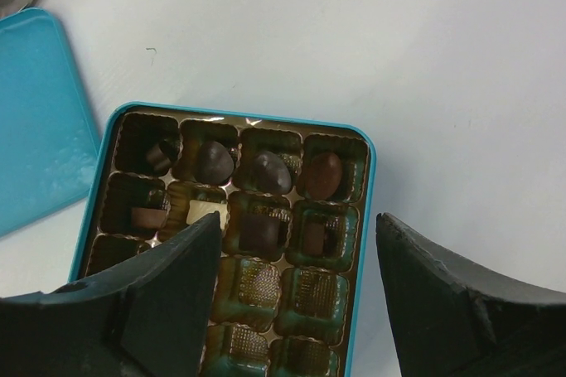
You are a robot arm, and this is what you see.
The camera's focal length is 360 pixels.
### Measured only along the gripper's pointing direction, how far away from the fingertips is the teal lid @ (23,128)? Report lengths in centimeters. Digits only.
15.0

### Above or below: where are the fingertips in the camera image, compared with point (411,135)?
below

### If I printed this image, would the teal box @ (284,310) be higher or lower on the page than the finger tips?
lower

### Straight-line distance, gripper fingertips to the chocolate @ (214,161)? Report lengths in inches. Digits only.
4.8

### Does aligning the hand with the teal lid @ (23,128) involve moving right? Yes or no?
no

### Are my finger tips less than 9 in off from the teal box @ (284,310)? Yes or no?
yes

